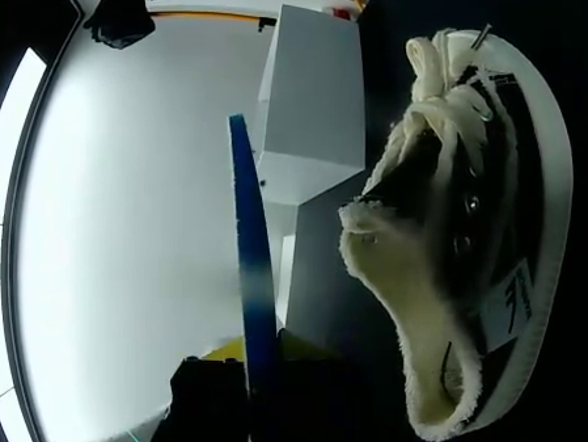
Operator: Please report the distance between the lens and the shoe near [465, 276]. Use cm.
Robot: Approximately 8.6 cm.
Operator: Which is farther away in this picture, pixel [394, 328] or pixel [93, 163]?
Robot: Pixel [93, 163], by depth.
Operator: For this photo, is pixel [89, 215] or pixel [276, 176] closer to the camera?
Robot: It's pixel [276, 176].
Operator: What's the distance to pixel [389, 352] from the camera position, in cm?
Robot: Roughly 25.1 cm from the viewpoint.
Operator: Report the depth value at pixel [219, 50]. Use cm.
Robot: The camera is 150.1 cm from pixel [219, 50].
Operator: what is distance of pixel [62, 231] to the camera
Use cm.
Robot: 130.7 cm from the camera.
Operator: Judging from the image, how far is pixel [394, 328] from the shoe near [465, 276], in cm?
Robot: Close to 19.2 cm.
